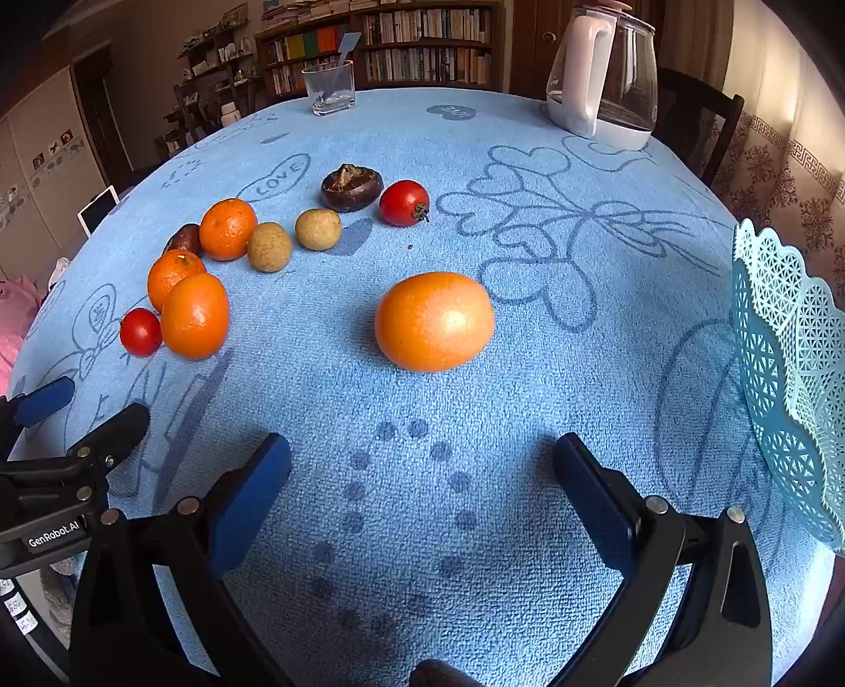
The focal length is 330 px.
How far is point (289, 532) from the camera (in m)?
0.09
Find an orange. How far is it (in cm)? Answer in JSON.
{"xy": [435, 321], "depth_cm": 10.6}
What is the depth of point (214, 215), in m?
0.16
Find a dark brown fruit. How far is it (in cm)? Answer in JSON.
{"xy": [350, 187], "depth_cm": 18.3}
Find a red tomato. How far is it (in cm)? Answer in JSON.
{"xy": [403, 203], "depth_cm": 16.9}
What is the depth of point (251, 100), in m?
1.57
